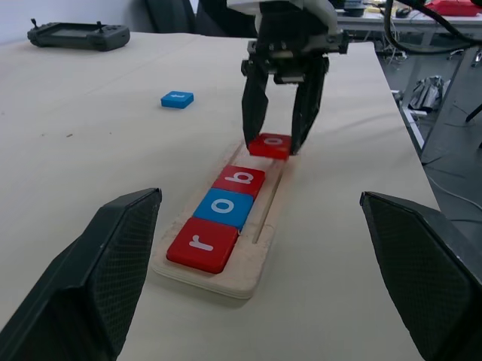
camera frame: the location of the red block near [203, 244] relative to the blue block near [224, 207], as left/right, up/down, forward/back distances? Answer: left: 1.1 centimeters, then down: 2.0 centimeters, then back: 2.8 centimeters
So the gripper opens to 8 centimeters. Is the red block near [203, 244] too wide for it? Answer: nope
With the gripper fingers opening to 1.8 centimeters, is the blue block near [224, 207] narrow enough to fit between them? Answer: nope
